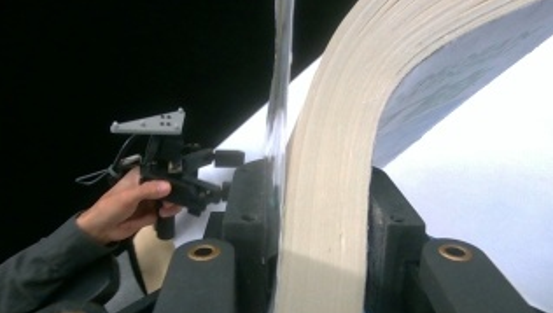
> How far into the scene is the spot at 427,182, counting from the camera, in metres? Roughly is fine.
0.35 metres
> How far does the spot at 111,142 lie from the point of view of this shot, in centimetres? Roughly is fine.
120 centimetres
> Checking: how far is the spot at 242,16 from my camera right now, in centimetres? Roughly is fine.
128 centimetres
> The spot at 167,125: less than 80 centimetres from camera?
yep
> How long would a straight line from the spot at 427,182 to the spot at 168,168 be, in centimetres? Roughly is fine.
28 centimetres
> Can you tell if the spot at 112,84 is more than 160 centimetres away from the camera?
nope
